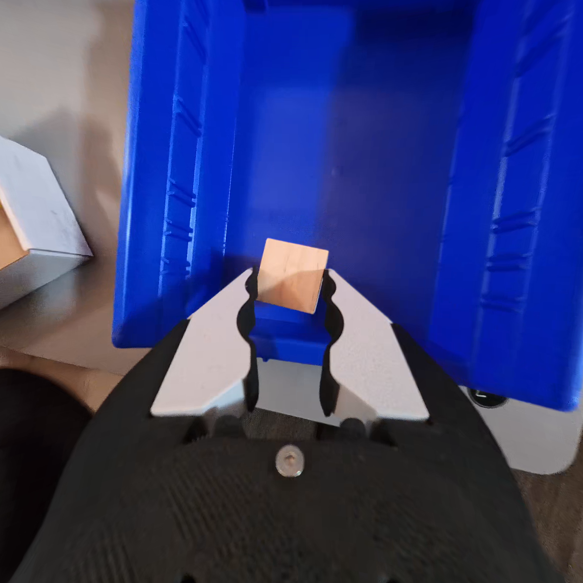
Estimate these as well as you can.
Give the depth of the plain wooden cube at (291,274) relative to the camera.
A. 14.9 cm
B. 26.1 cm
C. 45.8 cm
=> A. 14.9 cm
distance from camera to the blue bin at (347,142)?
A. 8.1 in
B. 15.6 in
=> A. 8.1 in
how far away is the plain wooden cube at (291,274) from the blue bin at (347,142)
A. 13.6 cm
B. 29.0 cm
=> A. 13.6 cm
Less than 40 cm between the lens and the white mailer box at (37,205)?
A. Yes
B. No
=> A. Yes
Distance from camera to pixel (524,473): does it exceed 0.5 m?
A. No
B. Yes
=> B. Yes
